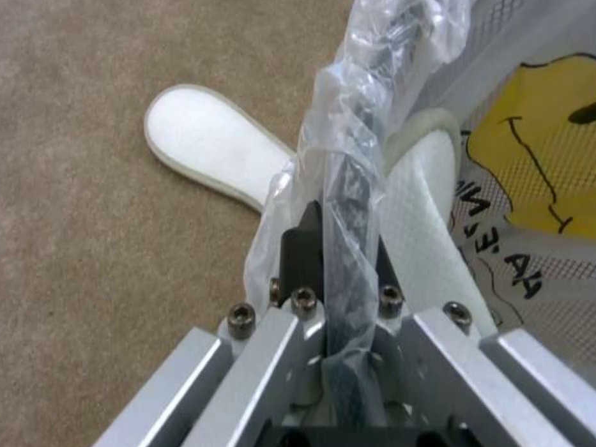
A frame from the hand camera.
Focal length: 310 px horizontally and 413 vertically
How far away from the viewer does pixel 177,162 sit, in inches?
16.6
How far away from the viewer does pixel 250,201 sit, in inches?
16.8
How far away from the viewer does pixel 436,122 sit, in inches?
6.5
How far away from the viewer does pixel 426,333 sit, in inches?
3.2
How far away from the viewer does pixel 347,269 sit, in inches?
3.9
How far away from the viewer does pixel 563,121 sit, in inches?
6.7
